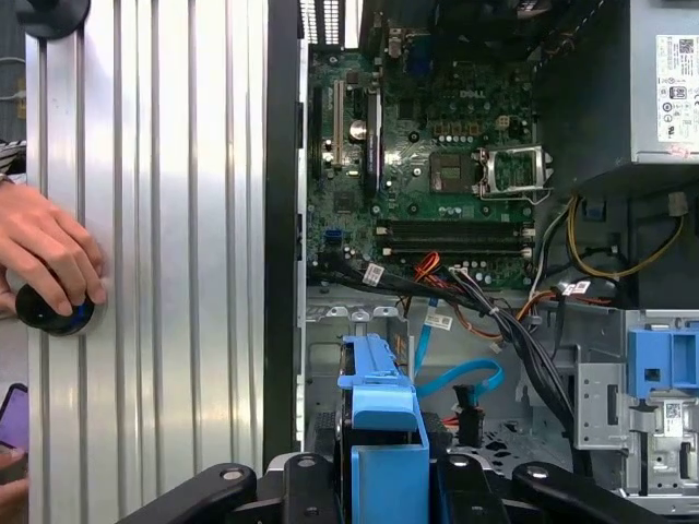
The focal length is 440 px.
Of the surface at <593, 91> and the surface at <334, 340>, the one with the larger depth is the surface at <334, 340>.
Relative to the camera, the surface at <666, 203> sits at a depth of 40.3 centimeters.
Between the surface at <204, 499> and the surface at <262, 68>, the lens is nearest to the surface at <204, 499>.
